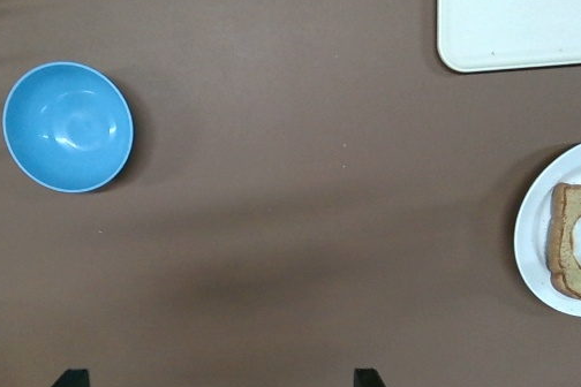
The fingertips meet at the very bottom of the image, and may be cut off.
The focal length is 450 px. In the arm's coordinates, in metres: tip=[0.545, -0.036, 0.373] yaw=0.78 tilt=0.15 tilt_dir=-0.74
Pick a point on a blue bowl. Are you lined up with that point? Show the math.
Blue bowl: pixel (67, 121)
Going straight down, the gripper lands at: (239, 187)
Error right in the image ≈ -0.192 m
Error up in the image ≈ 0.083 m
Image right, in the arm's axes = (cos(yaw), sin(yaw)) = (cos(0.78), sin(0.78)) = (0.711, 0.703)
Image up, in the arm's axes = (-sin(yaw), cos(yaw)) = (-0.703, 0.711)
Move = error right × image right + error up × image up = -0.192 × (0.711, 0.703) + 0.083 × (-0.703, 0.711) = (-0.195, -0.076) m
New position = tip + move = (0.545, -0.036) + (-0.195, -0.076) = (0.350, -0.112) m
Length of the move = √((-0.195)² + (-0.076)²) = 0.209 m
Lined up (within 0.02 m)? 0.209 ≥ 0.02, so no
